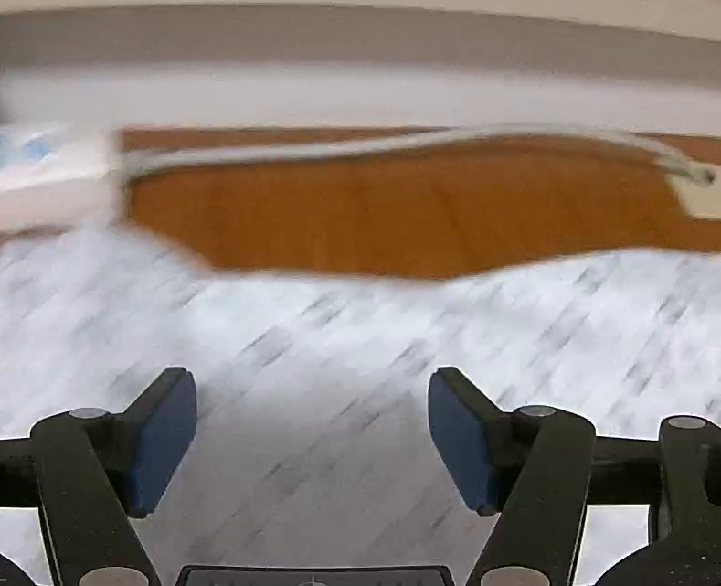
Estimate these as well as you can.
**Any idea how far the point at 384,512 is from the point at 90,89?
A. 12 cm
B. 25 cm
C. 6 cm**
B. 25 cm

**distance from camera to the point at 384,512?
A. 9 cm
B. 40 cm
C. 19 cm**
C. 19 cm

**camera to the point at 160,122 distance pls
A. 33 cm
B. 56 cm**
A. 33 cm

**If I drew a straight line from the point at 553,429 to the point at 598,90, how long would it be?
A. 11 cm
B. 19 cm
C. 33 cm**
C. 33 cm

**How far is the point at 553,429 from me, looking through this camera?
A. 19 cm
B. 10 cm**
B. 10 cm

